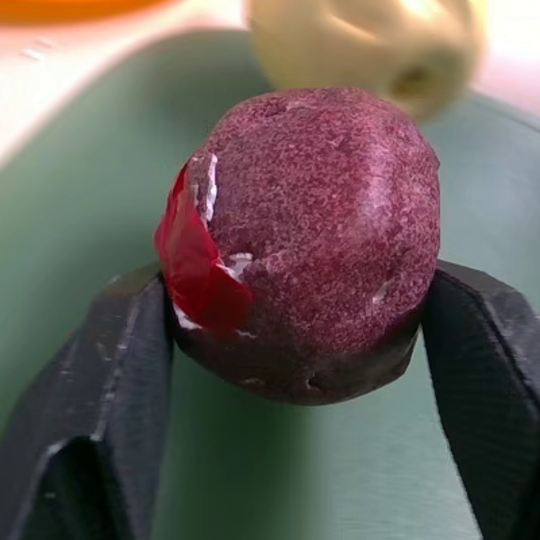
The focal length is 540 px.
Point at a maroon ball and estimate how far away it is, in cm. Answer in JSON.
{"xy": [313, 181], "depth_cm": 8.6}
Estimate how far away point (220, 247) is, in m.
0.083
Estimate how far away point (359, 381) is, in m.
0.091
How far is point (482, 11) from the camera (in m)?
0.143
